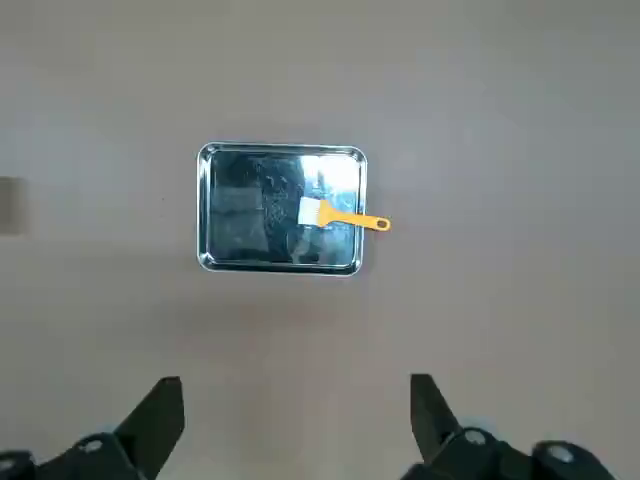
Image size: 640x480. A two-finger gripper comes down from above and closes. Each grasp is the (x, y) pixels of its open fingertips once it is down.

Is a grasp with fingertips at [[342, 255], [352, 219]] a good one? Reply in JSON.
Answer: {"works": false, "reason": "finger_hits_object"}

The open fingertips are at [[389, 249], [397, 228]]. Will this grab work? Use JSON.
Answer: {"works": false, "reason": "misses"}

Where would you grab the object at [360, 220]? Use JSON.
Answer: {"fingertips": [[358, 232], [363, 207]]}

